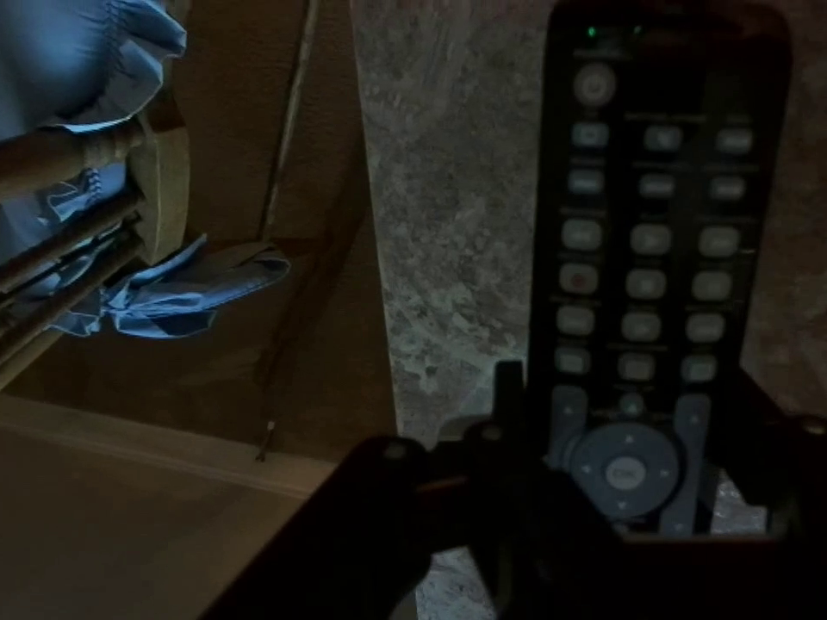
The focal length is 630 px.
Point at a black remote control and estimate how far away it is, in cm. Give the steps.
Location: (665, 76)
Edges: (534, 253), (753, 274)
Size in pixels = sqrt((753 - 534)^2 + (274 - 253)^2) = 220 px
Actual size: about 4.6 cm
Distance from the camera = focal length * actual size / size in pixels = 630 * 4.6 / 220 = 13.2 cm
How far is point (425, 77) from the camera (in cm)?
23.4
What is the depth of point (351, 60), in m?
0.802
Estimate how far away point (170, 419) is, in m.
1.200
